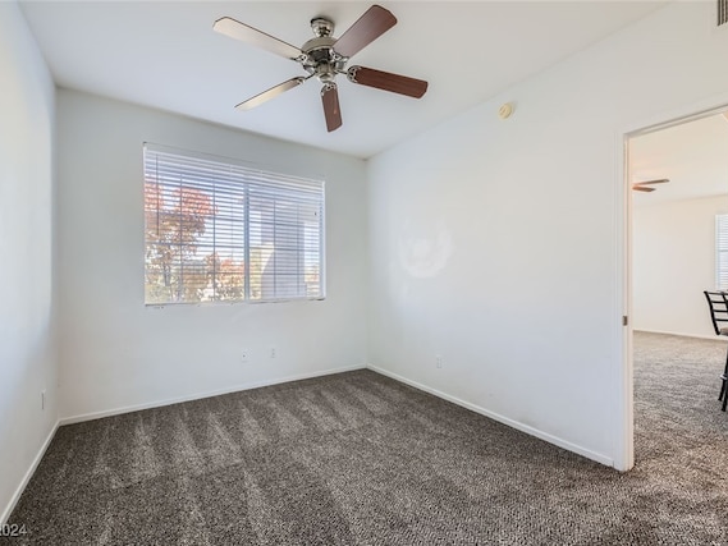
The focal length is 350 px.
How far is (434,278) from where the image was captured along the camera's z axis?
12.0 ft

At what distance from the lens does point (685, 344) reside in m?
5.94

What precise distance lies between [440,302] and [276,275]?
72.6 inches

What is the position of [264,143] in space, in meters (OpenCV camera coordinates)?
(-1.10, -1.42, 3.91)

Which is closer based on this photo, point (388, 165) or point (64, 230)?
point (64, 230)

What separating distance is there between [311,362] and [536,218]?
9.51 ft

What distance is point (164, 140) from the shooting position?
11.0 ft

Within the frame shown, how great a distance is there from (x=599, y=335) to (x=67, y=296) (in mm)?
4060

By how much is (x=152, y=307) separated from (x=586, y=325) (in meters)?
3.59

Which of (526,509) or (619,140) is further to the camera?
(619,140)

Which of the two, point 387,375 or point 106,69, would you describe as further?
point 387,375

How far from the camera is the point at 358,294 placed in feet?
15.2

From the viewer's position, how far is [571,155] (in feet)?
8.14

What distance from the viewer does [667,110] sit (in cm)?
201

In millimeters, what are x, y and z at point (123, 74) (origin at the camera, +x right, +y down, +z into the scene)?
(-1805, -1488, 2663)

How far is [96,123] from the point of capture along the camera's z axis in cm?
305

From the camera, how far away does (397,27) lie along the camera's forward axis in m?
2.16

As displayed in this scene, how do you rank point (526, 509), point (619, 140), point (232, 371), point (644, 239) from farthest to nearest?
1. point (644, 239)
2. point (232, 371)
3. point (619, 140)
4. point (526, 509)

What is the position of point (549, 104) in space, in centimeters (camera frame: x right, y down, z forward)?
(136, -124, 260)

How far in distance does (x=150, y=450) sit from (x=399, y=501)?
1797 millimetres

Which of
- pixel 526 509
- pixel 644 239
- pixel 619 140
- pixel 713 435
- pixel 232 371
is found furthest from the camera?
pixel 644 239

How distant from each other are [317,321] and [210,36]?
2.96 metres

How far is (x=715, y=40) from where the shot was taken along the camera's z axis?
1830 mm
